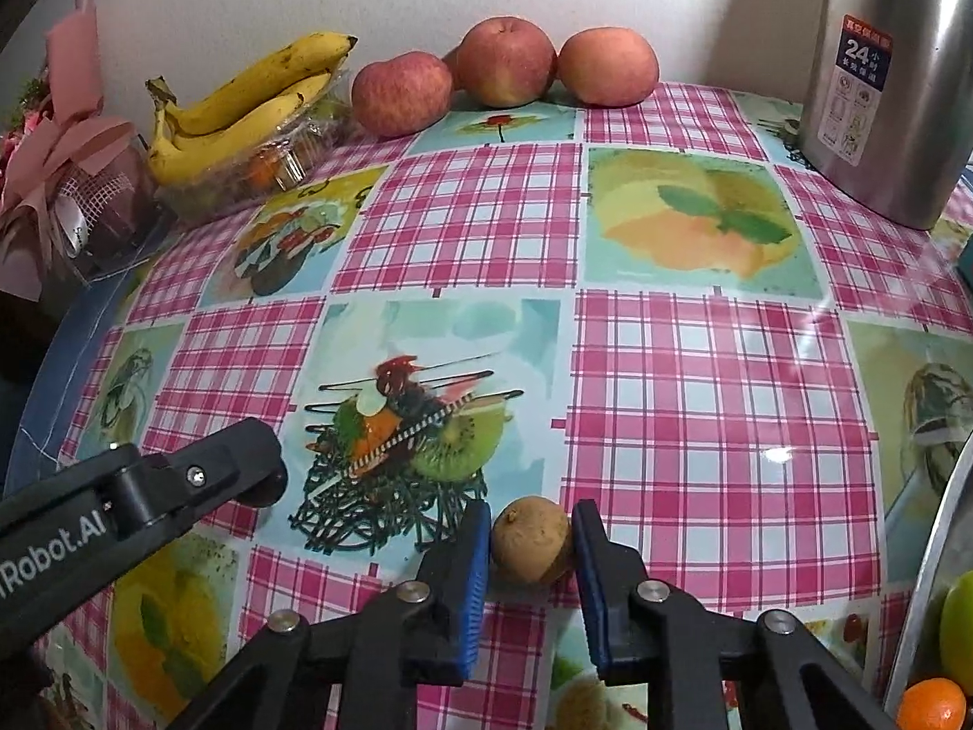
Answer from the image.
<question>What would the kiwi at (468,438) measure tip to tip? [cm] Leave out the unit.</question>
<answer>3.7</answer>
<question>Can you tell me whether the brown rough fruit at (529,540) or the kiwi at (468,438) is closer to the camera?</question>
<answer>brown rough fruit</answer>
